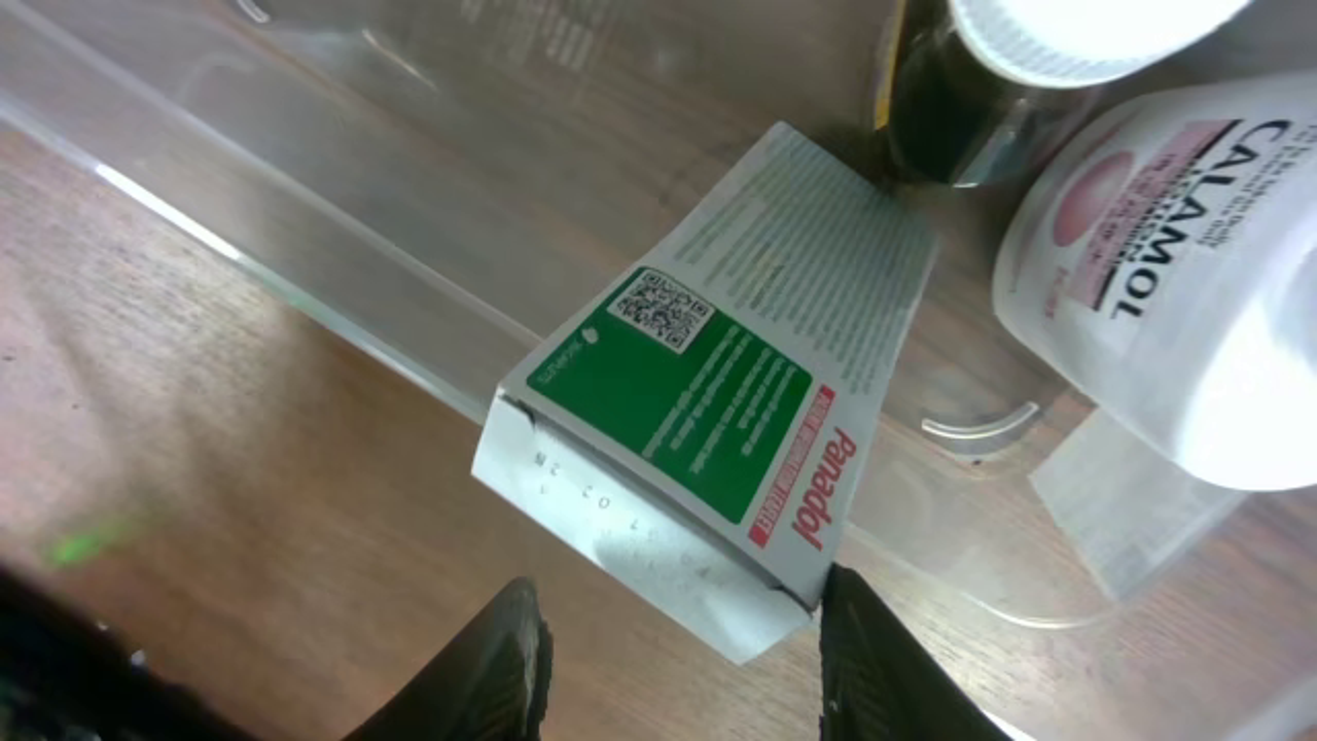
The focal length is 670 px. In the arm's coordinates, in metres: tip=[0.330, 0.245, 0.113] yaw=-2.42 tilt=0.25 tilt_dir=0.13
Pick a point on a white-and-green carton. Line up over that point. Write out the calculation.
White-and-green carton: at (684, 422)
Going straight down, the gripper lands at: (654, 602)
Offset right in the image: about 0.003 m
Offset up in the image: about 0.026 m
Image right, in the arm's axes = (cos(yaw), sin(yaw)) = (cos(-2.42), sin(-2.42)) = (-0.751, -0.661)
Image up, in the arm's axes = (-sin(yaw), cos(yaw)) = (0.661, -0.751)
Move = offset right * image right + offset up * image up = 0.003 * (-0.751, -0.661) + 0.026 * (0.661, -0.751) = (0.015, -0.022) m
Target = tip + move = (0.330, 0.245) + (0.015, -0.022) = (0.345, 0.223) m
Length of the move = sqrt(0.015^2 + (-0.022)^2) = 0.027 m
Lined up already (within 0.02 m)? 0.027 >= 0.02, so no
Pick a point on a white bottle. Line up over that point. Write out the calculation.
White bottle: at (1155, 280)
Going straight down, the gripper lands at: (654, 602)
Offset right in the image: about 0.074 m
Offset up in the image: about 0.044 m
Image right, in the arm's axes = (cos(yaw), sin(yaw)) = (cos(-2.42), sin(-2.42)) = (-0.751, -0.661)
Image up, in the arm's axes = (-sin(yaw), cos(yaw)) = (0.661, -0.751)
Move = offset right * image right + offset up * image up = 0.074 * (-0.751, -0.661) + 0.044 * (0.661, -0.751) = (-0.026, -0.082) m
Target = tip + move = (0.330, 0.245) + (-0.026, -0.082) = (0.304, 0.163) m
Length of the move = sqrt((-0.026)^2 + (-0.082)^2) = 0.086 m
Lined up already (within 0.02 m)? 0.086 >= 0.02, so no
